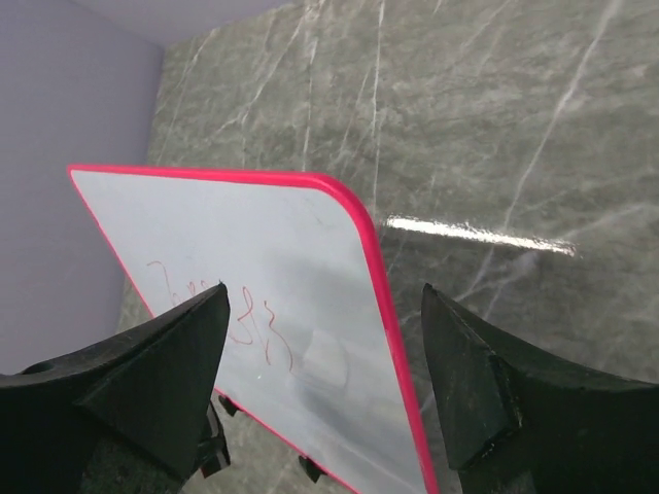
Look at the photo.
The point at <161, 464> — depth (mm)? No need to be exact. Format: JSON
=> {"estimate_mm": 93}
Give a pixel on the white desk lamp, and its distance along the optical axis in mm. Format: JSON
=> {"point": null, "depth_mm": null}
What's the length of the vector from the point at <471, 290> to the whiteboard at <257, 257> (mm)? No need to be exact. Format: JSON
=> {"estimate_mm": 179}
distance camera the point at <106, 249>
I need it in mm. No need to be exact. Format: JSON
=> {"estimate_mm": 798}
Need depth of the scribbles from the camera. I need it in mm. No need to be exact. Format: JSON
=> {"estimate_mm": 305}
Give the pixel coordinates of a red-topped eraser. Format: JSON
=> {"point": null}
